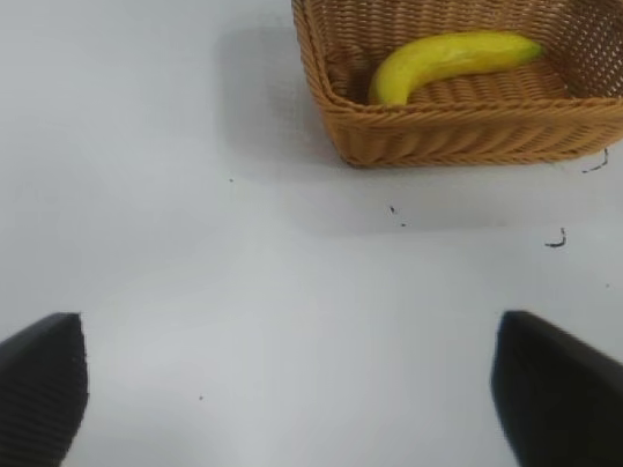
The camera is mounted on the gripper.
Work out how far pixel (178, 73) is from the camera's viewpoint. 17.8 inches
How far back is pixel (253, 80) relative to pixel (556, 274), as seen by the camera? 3.3 inches
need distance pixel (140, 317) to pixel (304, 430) 4.3 inches
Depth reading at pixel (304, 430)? 11.9 inches
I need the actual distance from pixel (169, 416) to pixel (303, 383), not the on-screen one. 2.8 inches
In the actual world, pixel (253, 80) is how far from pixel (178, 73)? 2.2 inches
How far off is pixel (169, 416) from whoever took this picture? 11.9 inches
